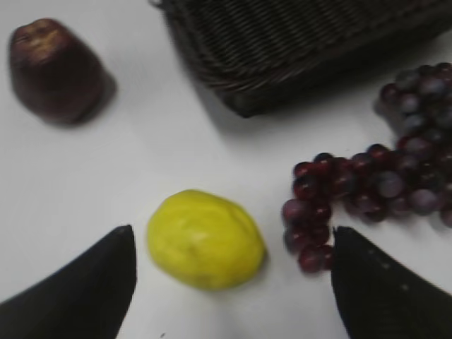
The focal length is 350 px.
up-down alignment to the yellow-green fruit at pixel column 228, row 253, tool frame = down 0.06 meters
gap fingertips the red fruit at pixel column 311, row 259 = 0.14 meters
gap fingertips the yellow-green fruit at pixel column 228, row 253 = 0.09 meters
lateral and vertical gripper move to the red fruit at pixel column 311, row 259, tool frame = right 0.06 meters, then down 0.08 meters
